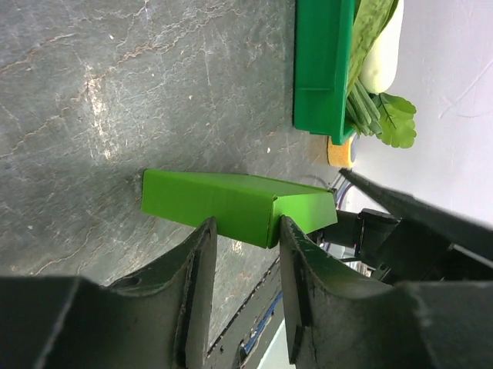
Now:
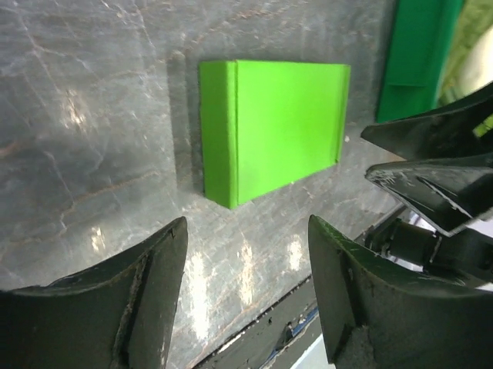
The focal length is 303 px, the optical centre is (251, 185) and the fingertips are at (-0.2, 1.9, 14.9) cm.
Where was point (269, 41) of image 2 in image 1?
[169, 77]
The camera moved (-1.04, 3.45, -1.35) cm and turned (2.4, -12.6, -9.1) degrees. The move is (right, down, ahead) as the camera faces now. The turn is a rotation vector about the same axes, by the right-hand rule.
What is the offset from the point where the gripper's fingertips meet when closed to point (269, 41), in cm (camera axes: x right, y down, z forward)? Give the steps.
Match in image 1: (169, 77)
Lens distortion: small
Without the rotation = (169, 77) rotated by (-2.4, 12.6, 9.1) degrees = (254, 88)
Disparity in y = 88 - 41 = 47 px
Pixels from centre = 88 - 185 = -97 px
Depth = (focal length * move down - pixels from centre * move ahead) / disparity = (303 * 3.45 - (-97) * (-1.35)) / 47 = (1045.35 - 130.95) / 47 = 914.4 / 47 = 19.5 cm
Right of the camera = (x - centre x) * depth / focal length = (269 - 251) * 19.5 / 303 = 1.2 cm
Down from the camera = (y - centre y) * depth / focal length = (41 - 185) * 19.5 / 303 = -9.3 cm
Offset = (right, down, depth) - fingertips = (1.2, -9.3, 19.5) - (-0.2, 1.9, 14.9) = (1.4, -11.2, 4.6) cm
Is that point where the fingertips would close? no
